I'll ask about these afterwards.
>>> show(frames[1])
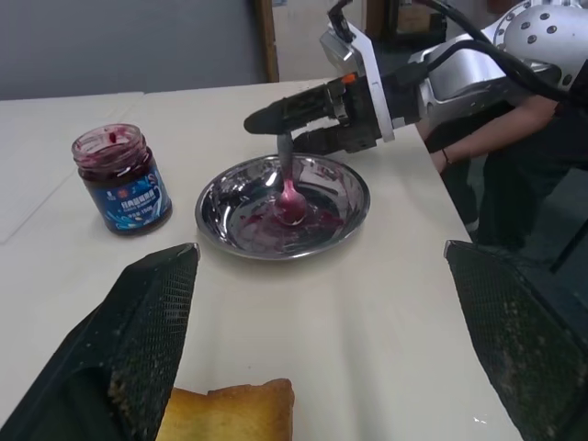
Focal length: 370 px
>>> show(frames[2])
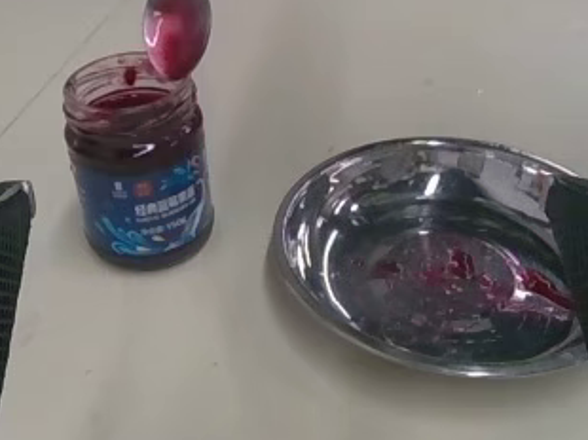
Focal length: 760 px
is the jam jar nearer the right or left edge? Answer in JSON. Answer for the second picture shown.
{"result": "left"}

